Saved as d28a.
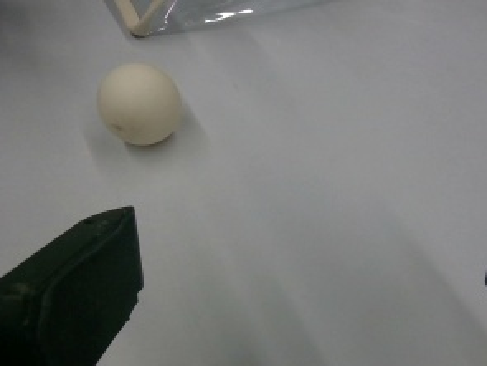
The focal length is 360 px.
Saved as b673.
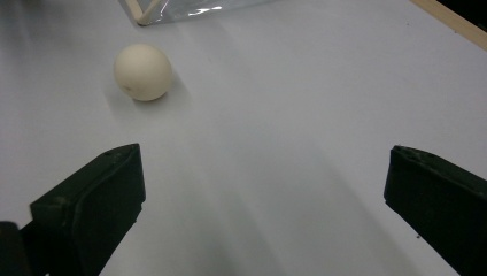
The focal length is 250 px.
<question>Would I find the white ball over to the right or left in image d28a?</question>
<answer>left</answer>
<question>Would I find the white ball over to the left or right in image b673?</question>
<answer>left</answer>
